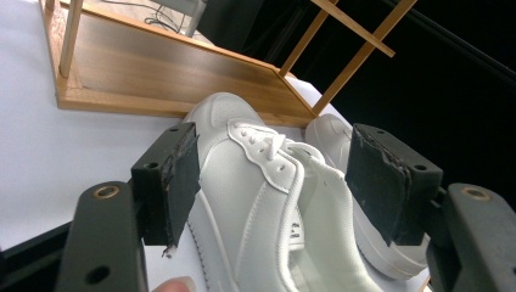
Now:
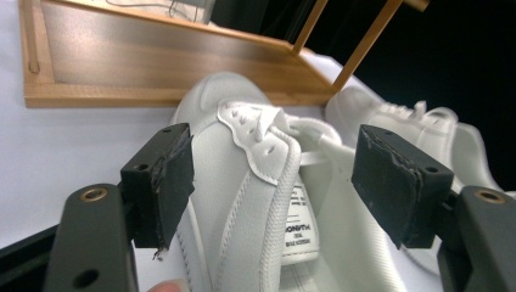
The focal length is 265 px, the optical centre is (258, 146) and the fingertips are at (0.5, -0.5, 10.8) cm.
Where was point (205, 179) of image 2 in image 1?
[221, 185]
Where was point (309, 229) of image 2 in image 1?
[298, 226]
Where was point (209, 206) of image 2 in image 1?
[228, 205]
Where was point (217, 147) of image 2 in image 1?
[231, 161]
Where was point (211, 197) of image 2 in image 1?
[229, 199]
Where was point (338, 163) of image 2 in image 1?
[323, 178]
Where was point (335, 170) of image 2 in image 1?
[319, 184]
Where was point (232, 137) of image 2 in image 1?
[245, 154]
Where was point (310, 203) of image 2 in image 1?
[298, 207]
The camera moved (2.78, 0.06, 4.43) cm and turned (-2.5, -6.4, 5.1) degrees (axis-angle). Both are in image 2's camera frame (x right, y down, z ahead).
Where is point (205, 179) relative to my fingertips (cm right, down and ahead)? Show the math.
Same point in image 1: (221, 185)
Lens distortion: small
With the camera's turn undone = (221, 185) rotated by (2.5, 6.4, -5.1) degrees = (254, 175)
Disparity in x = 254 - 205 = 49 px
Pixels from centre = 254 - 258 = -4 px
Depth = (focal length * move right - pixels from centre * move ahead) / disparity = (265 * 2.78 - (-4) * 4.43) / 49 = (736.7 - (-17.72)) / 49 = 754.42 / 49 = 15.4 cm
Right of the camera = (x - centre x) * depth / focal length = (205 - 258) * 15.4 / 265 = -3.1 cm
Down from the camera = (y - centre y) * depth / focal length = (179 - 146) * 15.4 / 265 = 1.9 cm
From the fingertips = (right, down, depth) - fingertips = (-3.1, 1.9, 15.4) - (0.5, -0.5, 10.8) = (-3.6, 2.4, 4.6) cm
Would closing now pinch that exact spot? no
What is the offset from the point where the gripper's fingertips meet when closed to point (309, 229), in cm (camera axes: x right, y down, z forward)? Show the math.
Same point in image 1: (298, 226)
Lens distortion: small
With the camera's turn undone = (298, 226) rotated by (2.5, 6.4, -5.1) degrees = (335, 210)
Disparity in x = 335 - 309 = 26 px
Pixels from centre = 335 - 258 = 77 px
Depth = (focal length * move right - pixels from centre * move ahead) / disparity = (265 * 2.78 - 77 * 4.43) / 26 = (736.7 - 341.11) / 26 = 395.59 / 26 = 15.2 cm
Right of the camera = (x - centre x) * depth / focal length = (309 - 258) * 15.2 / 265 = 2.9 cm
Down from the camera = (y - centre y) * depth / focal length = (229 - 146) * 15.2 / 265 = 4.8 cm
From the fingertips = (right, down, depth) - fingertips = (2.9, 4.8, 15.2) - (0.5, -0.5, 10.8) = (2.4, 5.3, 4.4) cm
Would closing now pinch that exact spot? no
